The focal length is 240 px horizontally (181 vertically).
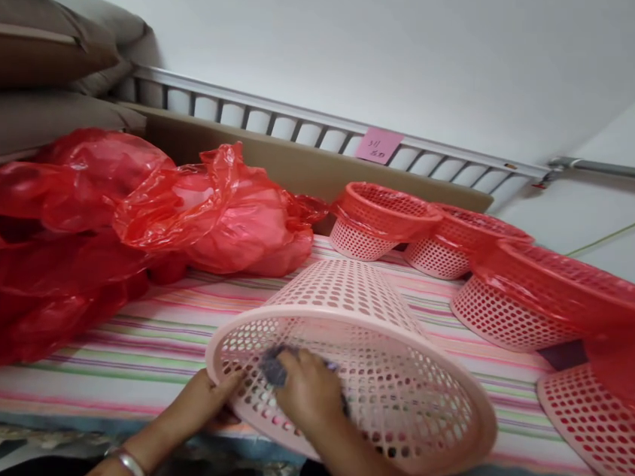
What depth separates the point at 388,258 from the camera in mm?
945

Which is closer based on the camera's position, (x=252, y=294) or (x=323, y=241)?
(x=252, y=294)

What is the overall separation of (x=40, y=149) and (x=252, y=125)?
68.2cm

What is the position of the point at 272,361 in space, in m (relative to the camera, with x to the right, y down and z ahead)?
(-0.070, 0.249, 0.365)

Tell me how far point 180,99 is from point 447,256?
116.9 cm

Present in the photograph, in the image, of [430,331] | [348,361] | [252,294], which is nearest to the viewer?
[348,361]

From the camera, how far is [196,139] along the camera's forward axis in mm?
960

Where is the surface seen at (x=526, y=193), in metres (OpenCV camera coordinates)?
(0.961, -0.282, 1.242)

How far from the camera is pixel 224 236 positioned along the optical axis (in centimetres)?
37.2

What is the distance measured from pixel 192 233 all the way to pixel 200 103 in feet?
2.89

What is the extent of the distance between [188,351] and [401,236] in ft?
2.00

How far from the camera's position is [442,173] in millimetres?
1080

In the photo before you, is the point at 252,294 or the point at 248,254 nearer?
the point at 248,254

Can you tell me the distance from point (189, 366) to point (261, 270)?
0.27m

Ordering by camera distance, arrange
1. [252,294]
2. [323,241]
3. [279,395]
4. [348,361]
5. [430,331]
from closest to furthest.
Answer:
1. [279,395]
2. [348,361]
3. [252,294]
4. [430,331]
5. [323,241]

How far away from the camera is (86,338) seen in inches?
12.81

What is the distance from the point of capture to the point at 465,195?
3.211 feet

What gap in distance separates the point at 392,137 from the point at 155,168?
2.865ft

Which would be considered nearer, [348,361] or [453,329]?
[348,361]

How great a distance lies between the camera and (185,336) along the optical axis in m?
0.38

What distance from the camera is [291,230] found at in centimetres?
61.0

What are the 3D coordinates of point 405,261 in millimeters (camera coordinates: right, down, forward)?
(325, 114, 958)

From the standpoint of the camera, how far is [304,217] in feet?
2.70
